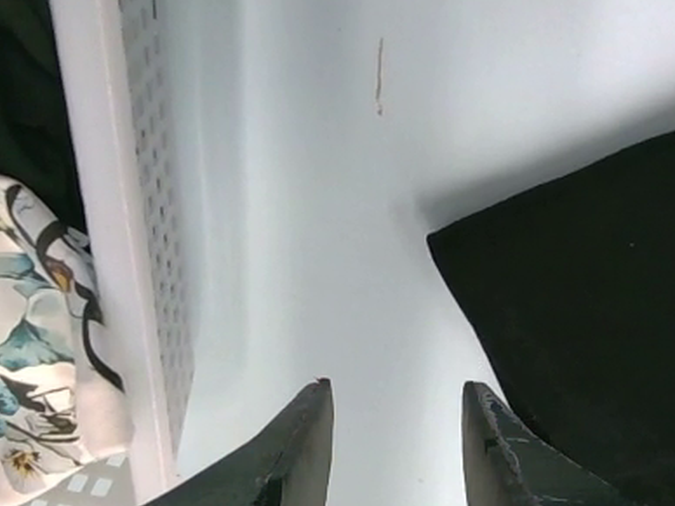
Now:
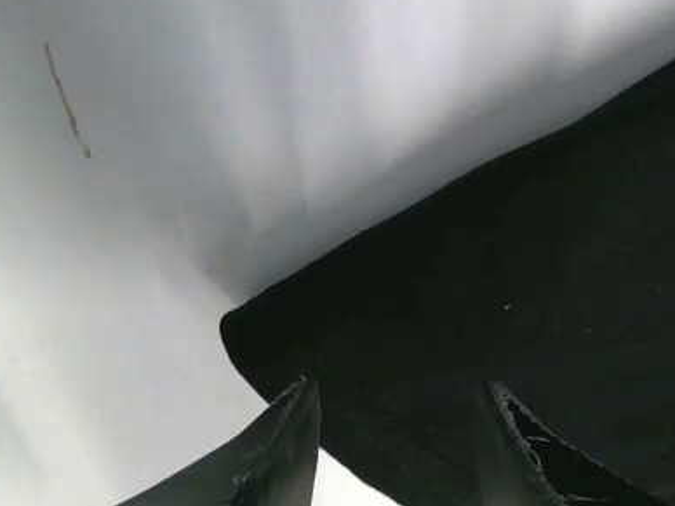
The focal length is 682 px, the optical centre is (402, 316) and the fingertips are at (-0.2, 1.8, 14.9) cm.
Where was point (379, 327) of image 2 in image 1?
[541, 258]
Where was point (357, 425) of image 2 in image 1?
[512, 319]
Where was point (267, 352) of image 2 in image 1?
[462, 261]
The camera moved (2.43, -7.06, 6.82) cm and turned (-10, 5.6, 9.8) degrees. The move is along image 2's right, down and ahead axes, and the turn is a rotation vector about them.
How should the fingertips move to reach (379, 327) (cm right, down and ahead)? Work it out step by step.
Match in image 1: (541, 258)
Lens distortion: small
Without the rotation = (541, 258) rotated by (10, -5.6, -9.8) degrees = (454, 119)
Parallax in y = 119 - 327 = -208 px
Pixels from centre = 119 - 316 = -197 px
Depth = (focal length * move down - pixels from centre * move ahead) / parallax = (682 * (-7.06) - (-197) * 6.82) / (-208) = (-4814.92 - (-1343.54)) / (-208) = -3471.38 / (-208) = 16.7 cm
Right of the camera = (x - centre x) * depth / focal length = (379 - 402) * 16.7 / 682 = -0.6 cm
Down from the camera = (y - centre y) * depth / focal length = (327 - 316) * 16.7 / 682 = 0.3 cm
From the fingertips = (right, down, depth) - fingertips = (-0.6, 0.3, 16.7) - (-0.2, 1.8, 14.9) = (-0.4, -1.5, 1.8) cm
Would the fingertips close on that exact spot? no
